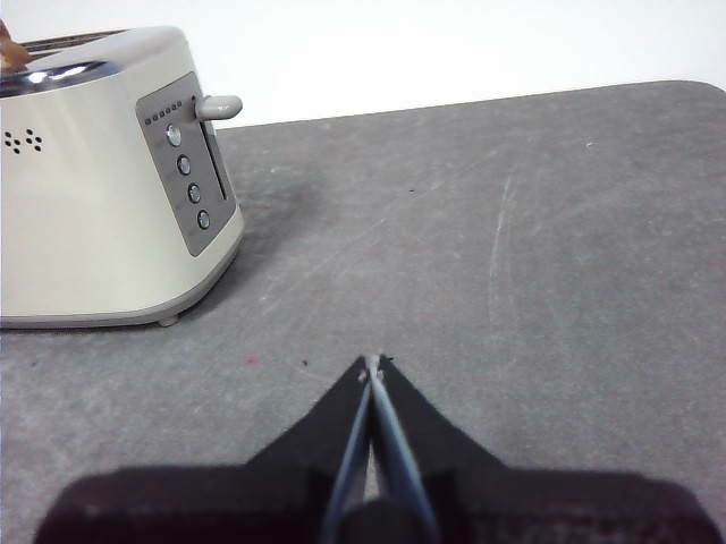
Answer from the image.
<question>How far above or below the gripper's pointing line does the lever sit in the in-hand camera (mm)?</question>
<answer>48 millimeters up</answer>
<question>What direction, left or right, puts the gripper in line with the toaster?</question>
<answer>left</answer>
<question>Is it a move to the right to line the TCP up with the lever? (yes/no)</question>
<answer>no</answer>
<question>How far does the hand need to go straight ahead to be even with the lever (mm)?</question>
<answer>266 millimeters</answer>
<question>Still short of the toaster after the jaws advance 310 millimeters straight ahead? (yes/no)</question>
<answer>no</answer>
